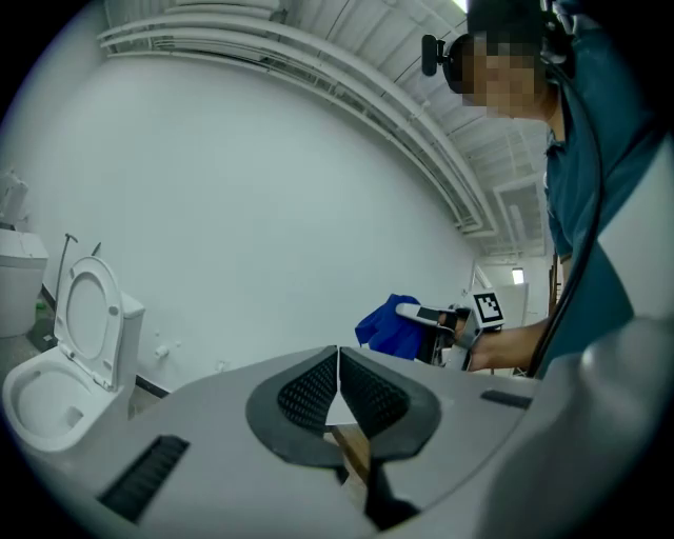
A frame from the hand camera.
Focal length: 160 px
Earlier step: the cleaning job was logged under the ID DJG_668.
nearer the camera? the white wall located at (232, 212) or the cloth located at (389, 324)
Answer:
the cloth
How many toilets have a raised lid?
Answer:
Just one
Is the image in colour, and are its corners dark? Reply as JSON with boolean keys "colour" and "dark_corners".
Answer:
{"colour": true, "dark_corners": true}
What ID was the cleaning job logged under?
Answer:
The cleaning job was logged under the ID DJG_668.
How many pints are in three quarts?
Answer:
Six pints
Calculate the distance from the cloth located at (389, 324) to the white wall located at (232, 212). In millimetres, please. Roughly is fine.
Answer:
approximately 967 millimetres
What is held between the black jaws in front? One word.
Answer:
Nothing
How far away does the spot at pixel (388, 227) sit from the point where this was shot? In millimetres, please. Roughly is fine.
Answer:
approximately 1261 millimetres
